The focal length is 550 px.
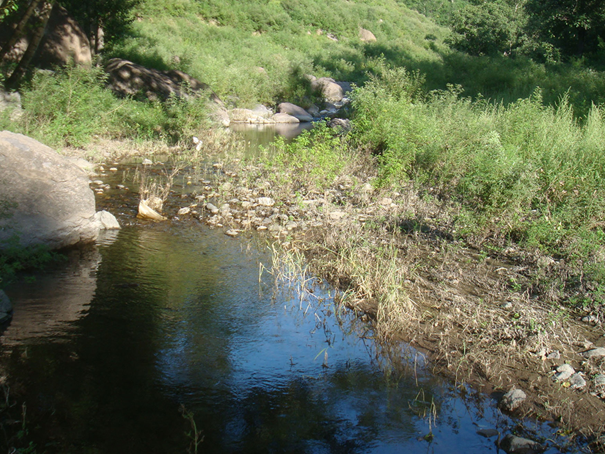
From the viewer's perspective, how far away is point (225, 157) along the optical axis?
41.4 feet

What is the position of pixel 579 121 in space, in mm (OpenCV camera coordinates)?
(6212, -2383, 12371)

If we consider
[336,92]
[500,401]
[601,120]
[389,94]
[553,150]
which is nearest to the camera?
[500,401]

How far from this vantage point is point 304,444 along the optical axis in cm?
363

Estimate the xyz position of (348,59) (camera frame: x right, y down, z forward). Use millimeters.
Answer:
(2952, -10717, 34900)

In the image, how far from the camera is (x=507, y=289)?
19.0 feet

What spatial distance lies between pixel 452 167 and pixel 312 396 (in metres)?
6.16

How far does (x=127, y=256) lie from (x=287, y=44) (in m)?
34.0

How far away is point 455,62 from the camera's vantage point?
28939 mm

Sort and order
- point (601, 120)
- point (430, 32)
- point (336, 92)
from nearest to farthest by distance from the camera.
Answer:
point (601, 120), point (336, 92), point (430, 32)

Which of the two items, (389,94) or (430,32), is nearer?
(389,94)

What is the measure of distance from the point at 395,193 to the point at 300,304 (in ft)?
12.5

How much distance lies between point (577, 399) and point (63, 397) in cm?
369

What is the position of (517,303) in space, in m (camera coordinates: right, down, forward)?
(2.06, 0.74, 5.34)

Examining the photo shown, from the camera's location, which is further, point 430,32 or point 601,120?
point 430,32

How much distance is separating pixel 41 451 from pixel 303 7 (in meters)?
47.4

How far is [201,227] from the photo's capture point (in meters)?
8.06

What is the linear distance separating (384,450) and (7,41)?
44.9 ft

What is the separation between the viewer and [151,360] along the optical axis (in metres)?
4.51

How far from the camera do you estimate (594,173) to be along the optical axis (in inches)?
290

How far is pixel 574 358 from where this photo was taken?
455 cm

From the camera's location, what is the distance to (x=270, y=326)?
5.30m

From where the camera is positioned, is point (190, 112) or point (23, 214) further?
point (190, 112)
